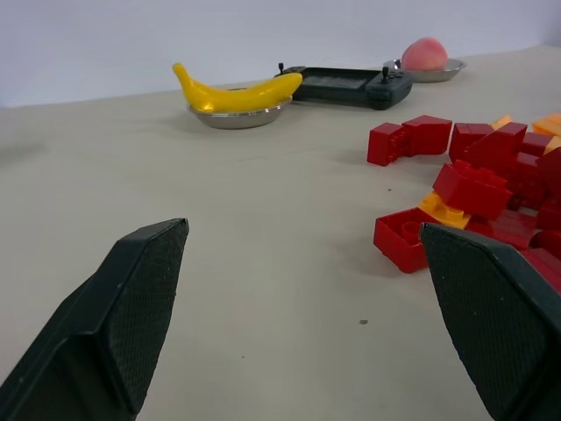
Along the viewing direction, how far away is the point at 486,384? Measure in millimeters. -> roughly 70 millimeters
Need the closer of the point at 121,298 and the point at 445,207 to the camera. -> the point at 121,298
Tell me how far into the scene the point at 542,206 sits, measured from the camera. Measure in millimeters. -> roughly 217 millimeters
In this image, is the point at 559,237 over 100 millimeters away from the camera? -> yes
